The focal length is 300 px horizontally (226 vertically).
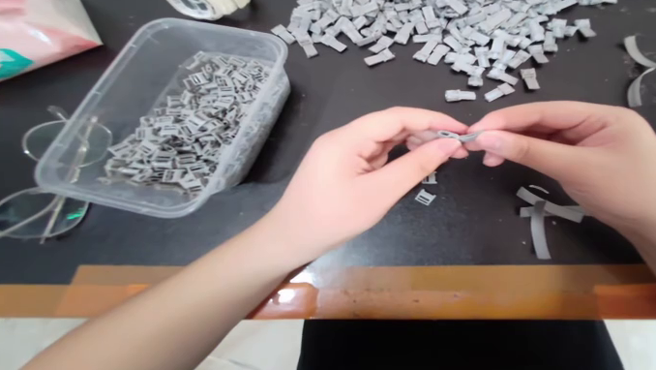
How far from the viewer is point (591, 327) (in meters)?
0.326

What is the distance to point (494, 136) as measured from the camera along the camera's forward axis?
0.140 metres

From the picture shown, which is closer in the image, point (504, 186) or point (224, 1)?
point (504, 186)

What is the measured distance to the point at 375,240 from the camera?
0.251 m

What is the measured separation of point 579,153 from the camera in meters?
0.119

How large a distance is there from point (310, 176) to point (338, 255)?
12.4 cm

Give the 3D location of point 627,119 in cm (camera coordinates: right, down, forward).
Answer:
(14.1, -3.7, 10.9)

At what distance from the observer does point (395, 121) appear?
0.492 ft

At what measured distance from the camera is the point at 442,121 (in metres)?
0.150

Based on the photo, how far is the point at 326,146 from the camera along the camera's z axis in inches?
6.16

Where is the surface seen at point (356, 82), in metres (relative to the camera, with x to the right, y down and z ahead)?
(0.021, -0.119, 0.260)

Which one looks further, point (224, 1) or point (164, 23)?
point (224, 1)

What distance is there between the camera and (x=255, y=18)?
300 millimetres

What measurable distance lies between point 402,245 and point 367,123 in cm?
14.3

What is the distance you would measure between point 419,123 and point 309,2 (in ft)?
0.766

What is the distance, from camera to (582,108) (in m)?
0.116

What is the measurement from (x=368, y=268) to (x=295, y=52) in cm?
25.1

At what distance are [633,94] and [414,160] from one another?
0.224 meters

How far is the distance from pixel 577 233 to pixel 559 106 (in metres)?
0.155

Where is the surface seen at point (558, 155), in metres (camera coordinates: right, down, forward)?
(0.109, -0.015, 0.124)
